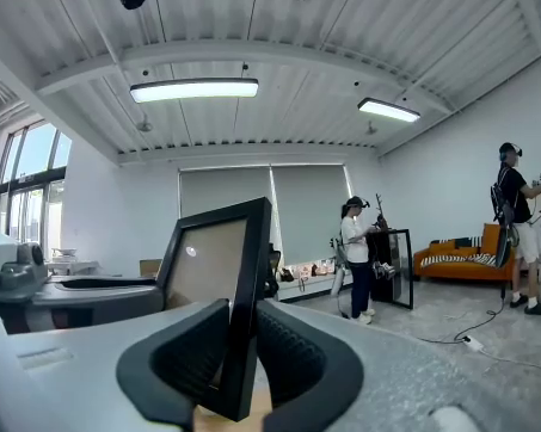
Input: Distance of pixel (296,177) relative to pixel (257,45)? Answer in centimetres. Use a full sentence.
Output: The segment joining pixel (257,45) and pixel (296,177) has a length of 240 centimeters.
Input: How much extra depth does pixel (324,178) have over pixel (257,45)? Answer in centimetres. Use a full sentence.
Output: The extra depth of pixel (324,178) over pixel (257,45) is 238 centimeters.
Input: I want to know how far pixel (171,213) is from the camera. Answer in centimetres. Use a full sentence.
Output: The camera is separated from pixel (171,213) by 259 centimeters.
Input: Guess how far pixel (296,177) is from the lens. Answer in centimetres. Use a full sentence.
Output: The estimated depth of pixel (296,177) from the camera is 338 centimeters.
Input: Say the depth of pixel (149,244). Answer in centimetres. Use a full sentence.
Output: Pixel (149,244) is at a depth of 242 centimeters.
